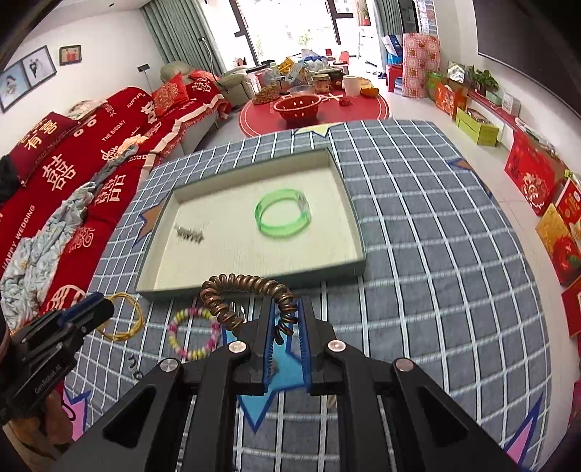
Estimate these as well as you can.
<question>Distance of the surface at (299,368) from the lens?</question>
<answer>7.4 in</answer>
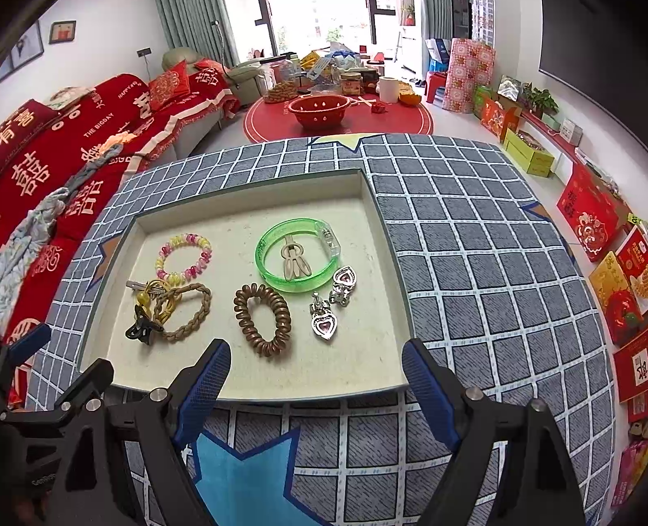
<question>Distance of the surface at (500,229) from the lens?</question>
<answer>9.0 in</answer>
